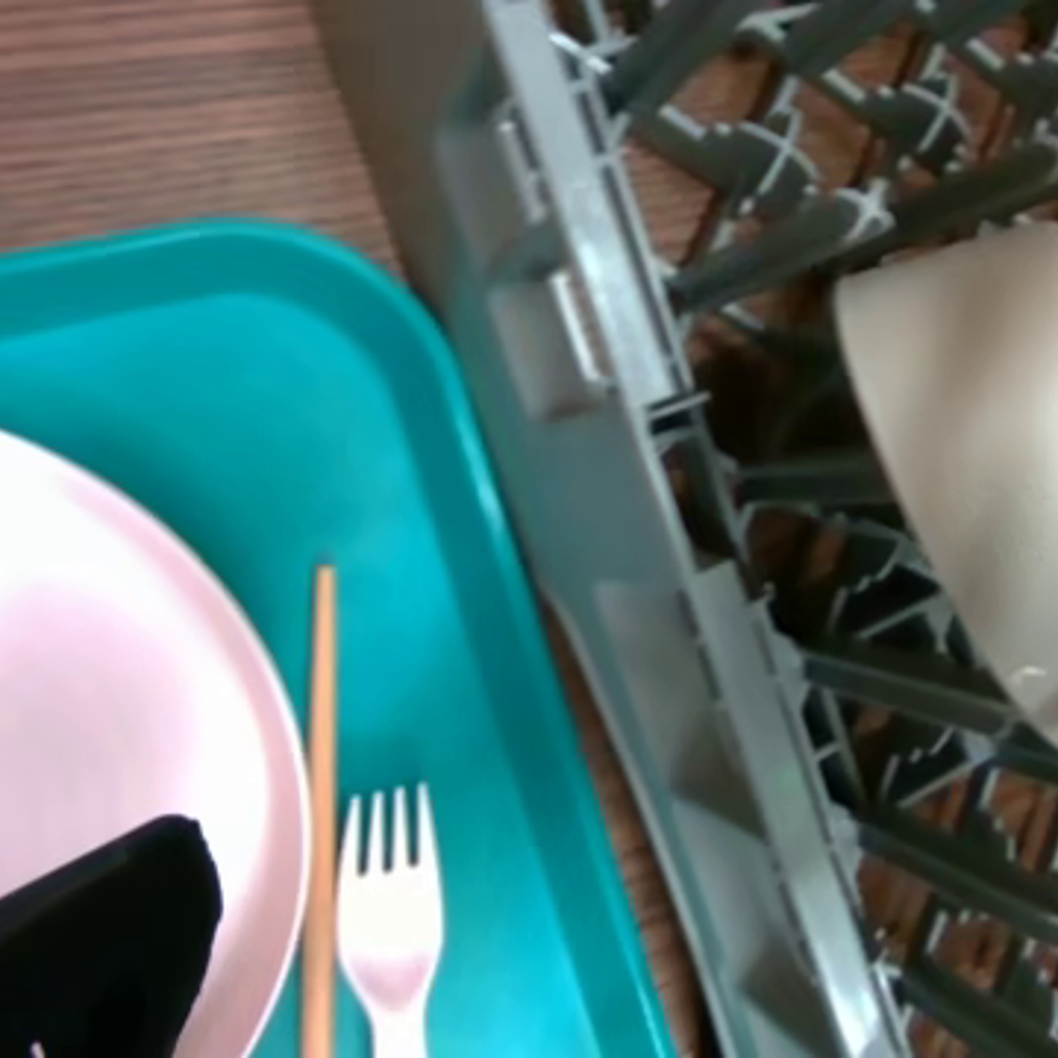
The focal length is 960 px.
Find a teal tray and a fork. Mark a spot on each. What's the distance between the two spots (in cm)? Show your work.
Teal tray: pixel (204, 354), depth ≈ 22.1 cm
Fork: pixel (386, 891), depth ≈ 23.2 cm
Difference in the image plane ≈ 13.5 cm
Depth difference = 23.2 - 22.1 = 1.1 cm
Distance = sqrt(difference in the image plane^2 + depth difference^2) = sqrt(13.5^2 + 1.1^2) = 13.5 cm
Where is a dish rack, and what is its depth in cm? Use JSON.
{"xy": [894, 850], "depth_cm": 25.4}
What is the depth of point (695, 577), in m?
0.162
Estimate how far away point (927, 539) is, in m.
0.170
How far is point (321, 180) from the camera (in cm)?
23.4
